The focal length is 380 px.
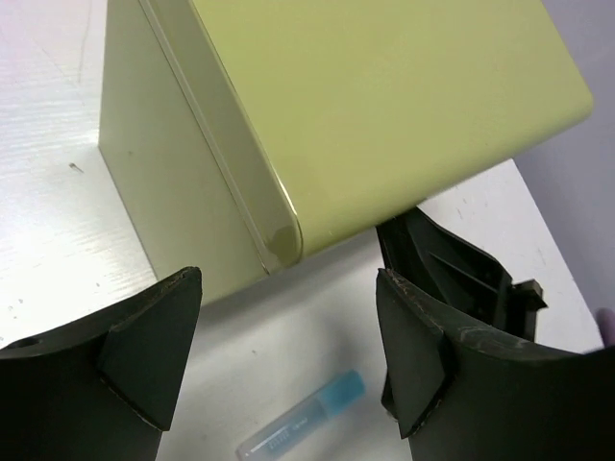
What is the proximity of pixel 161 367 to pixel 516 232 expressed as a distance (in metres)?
0.56

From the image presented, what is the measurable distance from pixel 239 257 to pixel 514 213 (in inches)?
20.75

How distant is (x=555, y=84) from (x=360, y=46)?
0.17 metres

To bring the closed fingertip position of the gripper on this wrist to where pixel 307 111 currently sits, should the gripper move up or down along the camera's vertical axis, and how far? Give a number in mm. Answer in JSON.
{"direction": "up", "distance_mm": 59}

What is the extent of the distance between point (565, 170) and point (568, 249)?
12.9 cm

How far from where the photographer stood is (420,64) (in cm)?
17.3

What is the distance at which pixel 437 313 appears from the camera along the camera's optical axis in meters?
0.10

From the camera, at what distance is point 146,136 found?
0.635ft

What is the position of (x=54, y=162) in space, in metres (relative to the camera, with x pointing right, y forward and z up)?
(-0.183, 0.277, 0.053)

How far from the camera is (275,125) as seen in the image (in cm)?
12.1

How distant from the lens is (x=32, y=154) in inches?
10.70

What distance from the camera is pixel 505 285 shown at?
22.9cm

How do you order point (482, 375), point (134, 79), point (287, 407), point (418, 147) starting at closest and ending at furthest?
point (482, 375)
point (418, 147)
point (134, 79)
point (287, 407)

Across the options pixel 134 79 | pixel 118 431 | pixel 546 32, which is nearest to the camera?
pixel 118 431

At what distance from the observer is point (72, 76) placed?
302 millimetres

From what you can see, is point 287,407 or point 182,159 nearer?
point 182,159

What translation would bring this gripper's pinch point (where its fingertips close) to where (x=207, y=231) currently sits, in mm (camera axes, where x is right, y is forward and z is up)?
(-37, 22, 18)

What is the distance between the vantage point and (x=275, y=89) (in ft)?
0.41

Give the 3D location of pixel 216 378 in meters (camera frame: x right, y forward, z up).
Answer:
(-0.064, 0.289, -0.111)

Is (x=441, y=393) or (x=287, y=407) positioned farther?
(x=287, y=407)

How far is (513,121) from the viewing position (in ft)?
0.67

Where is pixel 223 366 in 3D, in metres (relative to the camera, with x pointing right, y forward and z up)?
(-0.060, 0.294, -0.103)

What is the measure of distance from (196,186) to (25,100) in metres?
0.21

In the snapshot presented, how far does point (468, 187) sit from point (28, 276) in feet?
1.64

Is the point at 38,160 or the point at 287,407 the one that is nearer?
the point at 38,160

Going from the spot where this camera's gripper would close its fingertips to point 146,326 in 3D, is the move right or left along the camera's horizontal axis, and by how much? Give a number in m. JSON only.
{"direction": "left", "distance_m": 0.035}

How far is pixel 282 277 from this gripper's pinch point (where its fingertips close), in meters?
0.19
